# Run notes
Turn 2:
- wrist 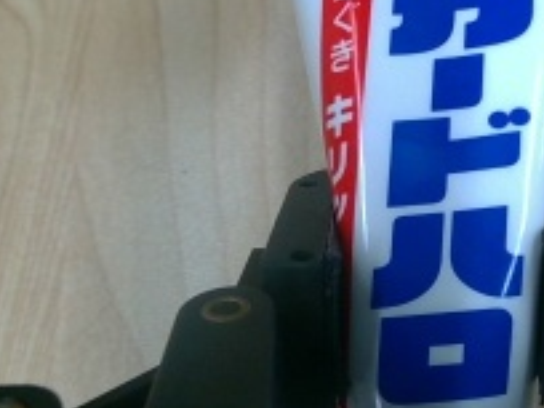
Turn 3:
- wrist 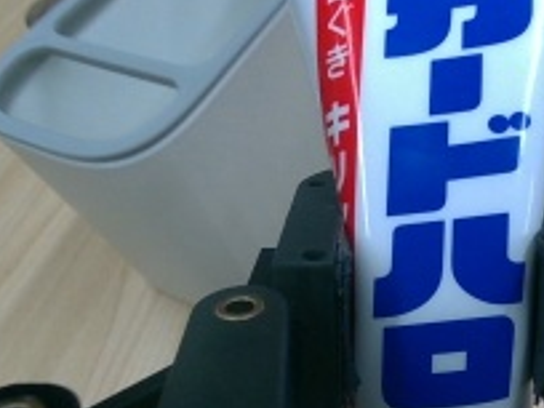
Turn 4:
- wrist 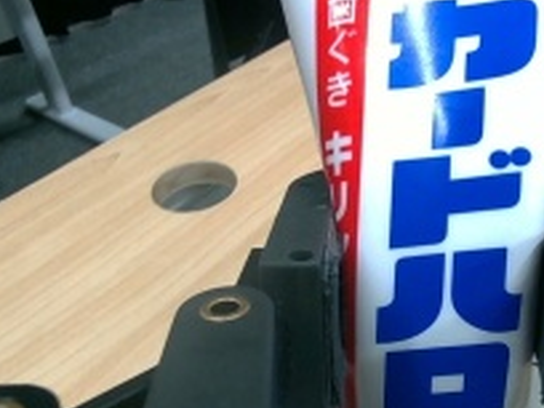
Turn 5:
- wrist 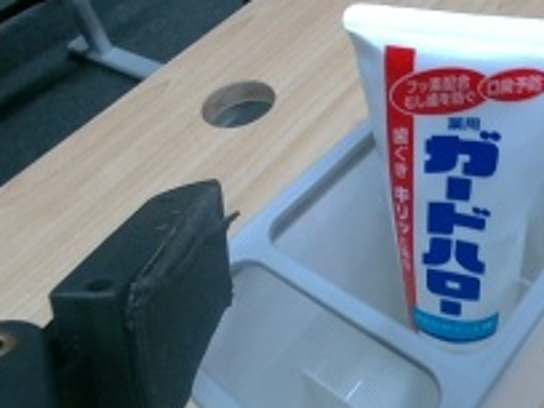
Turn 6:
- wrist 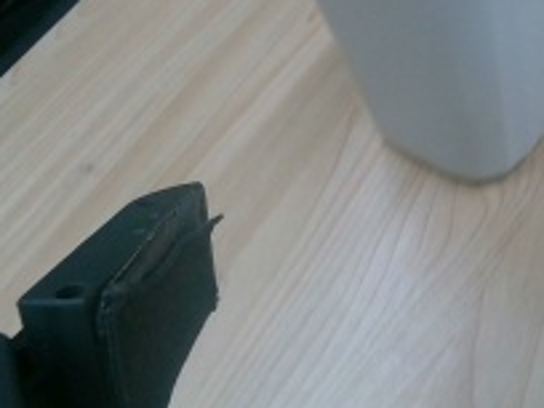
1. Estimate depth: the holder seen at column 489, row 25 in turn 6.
6.0 inches, roughly.
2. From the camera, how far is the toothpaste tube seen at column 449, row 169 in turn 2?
The toothpaste tube seen at column 449, row 169 in turn 2 sits about 3.2 inches away.
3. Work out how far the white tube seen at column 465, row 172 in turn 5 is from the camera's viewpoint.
The camera is 5.5 inches from the white tube seen at column 465, row 172 in turn 5.
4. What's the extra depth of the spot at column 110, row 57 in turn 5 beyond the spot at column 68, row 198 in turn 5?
The spot at column 110, row 57 in turn 5 is 51.9 inches farther back.
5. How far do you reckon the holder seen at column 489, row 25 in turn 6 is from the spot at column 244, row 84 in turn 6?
Just about 6.7 inches.
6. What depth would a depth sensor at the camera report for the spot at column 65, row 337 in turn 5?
Around 3.0 inches.
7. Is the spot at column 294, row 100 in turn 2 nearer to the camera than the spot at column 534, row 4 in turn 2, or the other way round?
Pretty sure it's the spot at column 534, row 4 in turn 2.
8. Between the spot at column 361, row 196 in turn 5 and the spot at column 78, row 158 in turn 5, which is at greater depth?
It would be the spot at column 78, row 158 in turn 5.
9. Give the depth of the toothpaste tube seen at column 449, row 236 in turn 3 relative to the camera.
I'd say 3.3 inches.
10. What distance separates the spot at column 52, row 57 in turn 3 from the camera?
Its depth is about 7.9 inches.
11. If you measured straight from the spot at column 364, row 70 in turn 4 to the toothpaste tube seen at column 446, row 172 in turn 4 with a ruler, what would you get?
0.7 inches
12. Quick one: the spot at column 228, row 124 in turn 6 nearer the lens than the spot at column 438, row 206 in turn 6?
no
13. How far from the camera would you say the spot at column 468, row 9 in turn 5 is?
16.3 inches.
